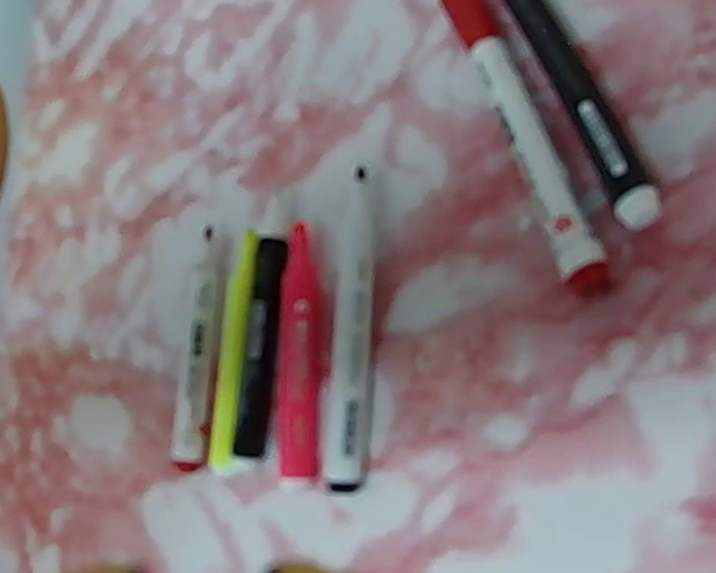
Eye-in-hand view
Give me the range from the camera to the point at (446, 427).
roughly 323 millimeters
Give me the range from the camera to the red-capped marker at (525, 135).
roughly 292 millimeters
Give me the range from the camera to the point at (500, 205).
roughly 319 millimeters
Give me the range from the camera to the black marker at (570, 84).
roughly 282 millimeters
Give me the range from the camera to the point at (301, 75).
roughly 422 millimeters
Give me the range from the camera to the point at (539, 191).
roughly 285 millimeters
